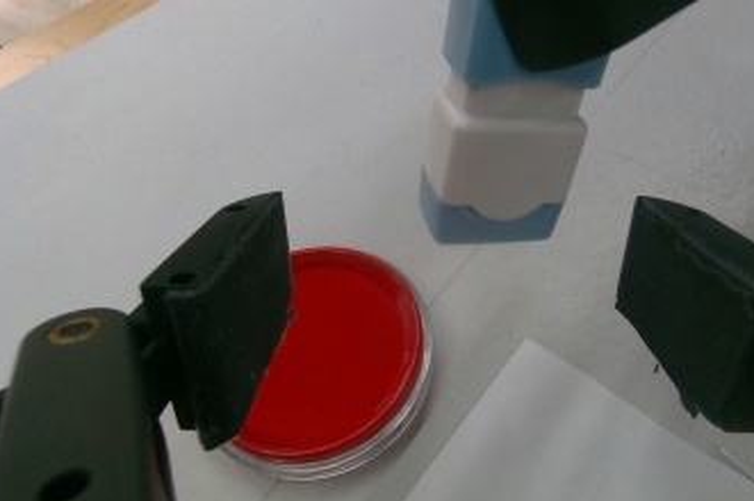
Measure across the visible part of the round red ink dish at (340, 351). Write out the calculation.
Physical size ~ 7.5 cm
Edge pixels: (305, 479), (382, 259)
Size in pixels = sqrt((382 - 305)**2 + (479 - 259)**2) = 233 px
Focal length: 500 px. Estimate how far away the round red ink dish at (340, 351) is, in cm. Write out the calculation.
Distance from the camera = focal length * physical size / size in pixels = 500 * 7.5 / 233 = 16.1 cm
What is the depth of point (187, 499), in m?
0.151
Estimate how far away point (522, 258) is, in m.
0.190
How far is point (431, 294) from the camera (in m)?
0.185
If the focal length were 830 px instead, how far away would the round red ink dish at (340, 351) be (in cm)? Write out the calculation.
Distance from the camera = focal length * physical size / size in pixels = 830 * 7.5 / 233 = 26.7 cm
